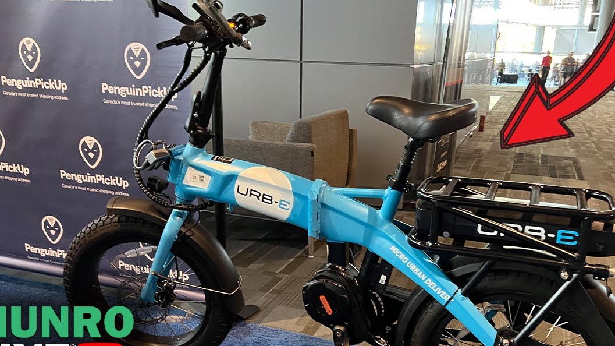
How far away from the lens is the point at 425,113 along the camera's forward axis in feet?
4.61

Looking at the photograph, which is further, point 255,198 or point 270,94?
point 270,94

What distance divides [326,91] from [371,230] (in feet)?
8.29

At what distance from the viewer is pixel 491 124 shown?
803cm

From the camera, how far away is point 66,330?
2127 millimetres

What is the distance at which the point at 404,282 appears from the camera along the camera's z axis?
8.28ft

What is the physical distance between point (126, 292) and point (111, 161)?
531 mm

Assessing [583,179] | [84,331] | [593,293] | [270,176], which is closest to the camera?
[593,293]

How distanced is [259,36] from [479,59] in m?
3.46

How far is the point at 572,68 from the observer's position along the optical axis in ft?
13.2

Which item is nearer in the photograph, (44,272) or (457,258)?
(457,258)

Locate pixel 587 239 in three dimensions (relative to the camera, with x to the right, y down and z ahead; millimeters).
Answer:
(677, 161, 1229)

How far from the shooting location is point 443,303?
1411 millimetres

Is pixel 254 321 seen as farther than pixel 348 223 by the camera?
Yes

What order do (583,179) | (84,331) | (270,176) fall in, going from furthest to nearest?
1. (583,179)
2. (84,331)
3. (270,176)

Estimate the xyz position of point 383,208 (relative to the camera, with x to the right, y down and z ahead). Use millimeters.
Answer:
(226, 106, 1533)

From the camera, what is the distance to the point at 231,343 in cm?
207

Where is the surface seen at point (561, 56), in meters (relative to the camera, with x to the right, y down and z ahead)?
(2.18, -1.00, 4.40)

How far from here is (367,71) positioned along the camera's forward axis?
149 inches

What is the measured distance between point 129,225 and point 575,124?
7.80m

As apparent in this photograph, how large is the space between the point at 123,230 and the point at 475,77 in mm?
5425

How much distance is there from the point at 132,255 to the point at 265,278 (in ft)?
2.58

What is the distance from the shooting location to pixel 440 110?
55.5 inches
